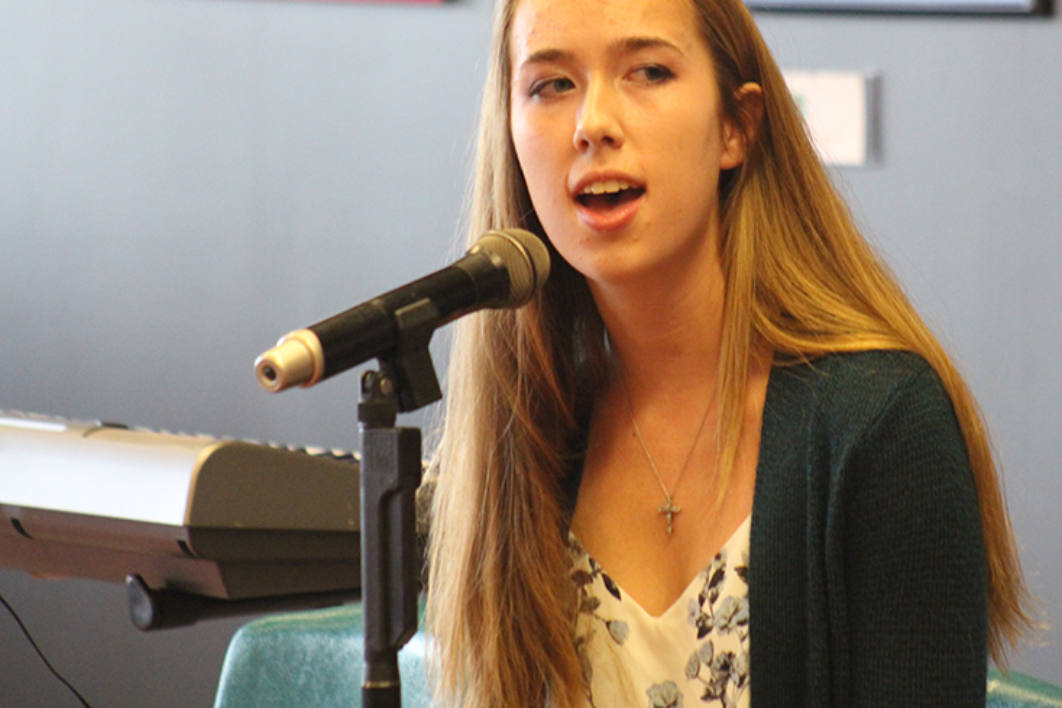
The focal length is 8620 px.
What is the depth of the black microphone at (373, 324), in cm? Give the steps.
Edge pixels: (265, 390), (547, 247)
True size across the line of sight ≈ 17.1 cm
Apparent size = √((547 − 265)² + (390 − 247)²) = 316 px
Distance from the camera = focal length × true size ÷ apparent size = 8620 × 17.1 ÷ 316 = 466.5 cm
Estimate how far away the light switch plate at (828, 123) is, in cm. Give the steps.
Edge pixels: (830, 70), (830, 166)
True size across the line of sight ≈ 6.1 cm
Apparent size = 166 − 70 = 96 px
Distance from the camera = focal length × true size ÷ apparent size = 8620 × 6.1 ÷ 96 = 547.7 cm
